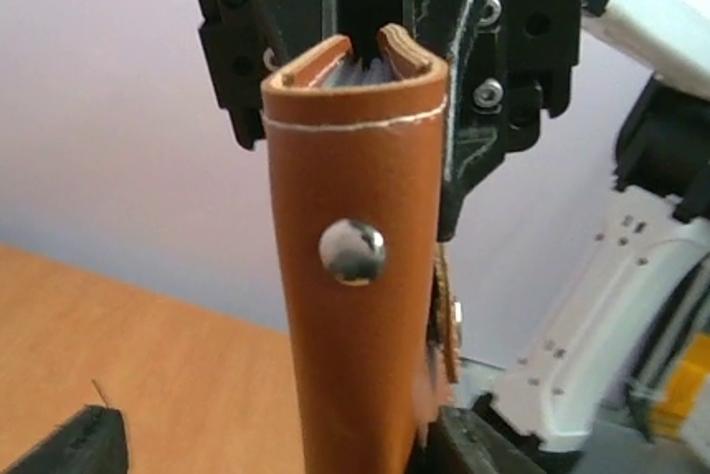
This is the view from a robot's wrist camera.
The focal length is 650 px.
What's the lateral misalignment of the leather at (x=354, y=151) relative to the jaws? 0.7 cm right
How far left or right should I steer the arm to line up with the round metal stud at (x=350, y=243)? 0.7 cm right
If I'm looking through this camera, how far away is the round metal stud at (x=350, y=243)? 6.3 cm
